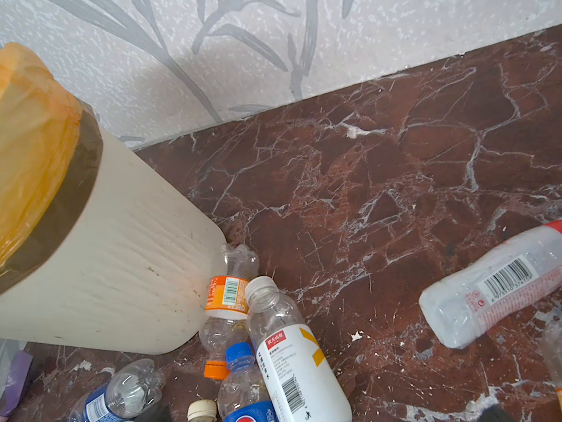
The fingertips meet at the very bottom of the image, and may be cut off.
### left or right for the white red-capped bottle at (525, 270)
right

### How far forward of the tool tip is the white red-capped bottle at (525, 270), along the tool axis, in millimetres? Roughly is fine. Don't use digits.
one hundred sixty-three millimetres

